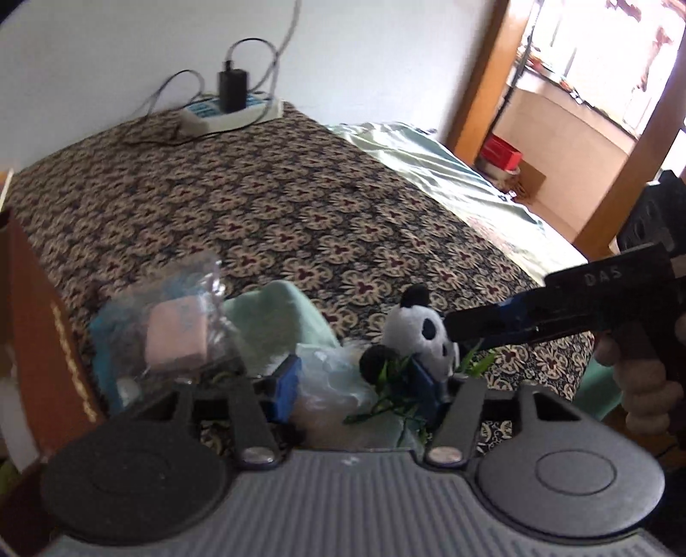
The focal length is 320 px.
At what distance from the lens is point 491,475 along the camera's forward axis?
49 mm

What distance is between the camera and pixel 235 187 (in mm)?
352

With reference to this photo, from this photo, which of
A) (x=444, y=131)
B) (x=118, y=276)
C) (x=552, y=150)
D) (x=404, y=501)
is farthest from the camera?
(x=552, y=150)

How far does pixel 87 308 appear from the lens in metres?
0.208

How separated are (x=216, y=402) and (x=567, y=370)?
0.324 metres

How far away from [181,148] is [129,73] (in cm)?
25.1

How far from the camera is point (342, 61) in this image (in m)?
0.702

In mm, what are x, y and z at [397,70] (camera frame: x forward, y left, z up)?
(845, -139, 681)

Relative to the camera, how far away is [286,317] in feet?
0.718

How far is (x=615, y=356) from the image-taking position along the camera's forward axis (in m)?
0.146

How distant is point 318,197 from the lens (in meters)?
0.366

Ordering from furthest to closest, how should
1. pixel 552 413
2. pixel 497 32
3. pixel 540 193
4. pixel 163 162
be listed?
pixel 540 193 > pixel 497 32 > pixel 163 162 > pixel 552 413

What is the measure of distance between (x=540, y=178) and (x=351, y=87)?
2.078m

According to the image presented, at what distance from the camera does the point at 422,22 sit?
2.403 feet

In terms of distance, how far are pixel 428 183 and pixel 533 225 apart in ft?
0.929

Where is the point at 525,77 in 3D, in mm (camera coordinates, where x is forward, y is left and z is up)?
(1415, -1036, 1250)

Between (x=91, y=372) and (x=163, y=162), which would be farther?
(x=163, y=162)

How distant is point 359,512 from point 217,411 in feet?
0.184

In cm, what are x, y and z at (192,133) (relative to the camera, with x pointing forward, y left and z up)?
(41.3, 25.2, 23.8)

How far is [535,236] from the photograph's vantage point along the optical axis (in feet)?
2.151

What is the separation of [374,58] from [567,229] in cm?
217.7

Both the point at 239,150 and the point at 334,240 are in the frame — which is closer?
the point at 334,240

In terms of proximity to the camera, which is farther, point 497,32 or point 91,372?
point 497,32
